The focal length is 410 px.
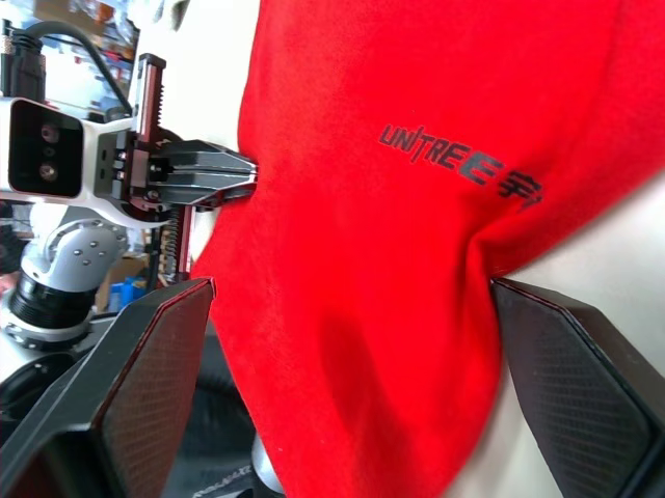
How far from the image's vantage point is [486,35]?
0.296ft

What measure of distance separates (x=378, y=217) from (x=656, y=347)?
6.9 cm

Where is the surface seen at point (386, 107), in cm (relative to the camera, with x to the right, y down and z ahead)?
(1.5, -4.0, 11.8)

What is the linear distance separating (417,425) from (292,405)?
2.56 inches

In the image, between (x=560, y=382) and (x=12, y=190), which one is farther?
(x=12, y=190)

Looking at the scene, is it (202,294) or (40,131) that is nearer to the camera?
(202,294)

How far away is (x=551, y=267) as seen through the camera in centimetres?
8.6

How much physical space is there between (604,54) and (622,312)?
50 mm

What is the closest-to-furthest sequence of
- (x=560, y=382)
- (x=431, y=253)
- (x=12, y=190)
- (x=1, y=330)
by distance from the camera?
(x=560, y=382) → (x=431, y=253) → (x=12, y=190) → (x=1, y=330)

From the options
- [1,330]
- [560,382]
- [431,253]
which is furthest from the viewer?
[1,330]

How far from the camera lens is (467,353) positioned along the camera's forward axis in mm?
98

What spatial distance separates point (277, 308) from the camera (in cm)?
15.8

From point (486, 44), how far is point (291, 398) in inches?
5.07

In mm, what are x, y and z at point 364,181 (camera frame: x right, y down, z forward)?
(10, -20, 124)

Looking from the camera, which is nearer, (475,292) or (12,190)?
(475,292)

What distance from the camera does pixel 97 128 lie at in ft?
0.697

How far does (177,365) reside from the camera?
0.251 feet

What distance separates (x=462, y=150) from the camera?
3.67 inches

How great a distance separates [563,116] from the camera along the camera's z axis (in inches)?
3.26

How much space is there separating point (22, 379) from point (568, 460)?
0.339 m

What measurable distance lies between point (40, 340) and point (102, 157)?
7.08 inches

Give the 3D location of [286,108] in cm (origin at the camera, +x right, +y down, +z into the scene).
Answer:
(-1.9, -5.8, 17.0)

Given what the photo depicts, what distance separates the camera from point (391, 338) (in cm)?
10.7
